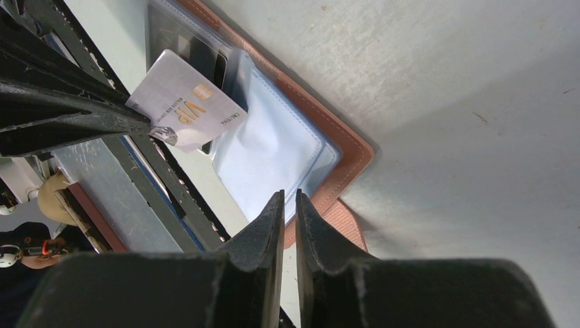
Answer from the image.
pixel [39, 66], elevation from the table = 6.9 centimetres.
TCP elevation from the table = 2.2 centimetres.
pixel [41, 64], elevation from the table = 6.7 centimetres.
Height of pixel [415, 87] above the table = 0.0 centimetres.
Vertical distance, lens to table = 11.1 centimetres.
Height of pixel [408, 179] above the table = 0.0 centimetres.
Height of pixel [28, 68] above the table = 7.4 centimetres.
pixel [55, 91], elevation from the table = 6.9 centimetres.
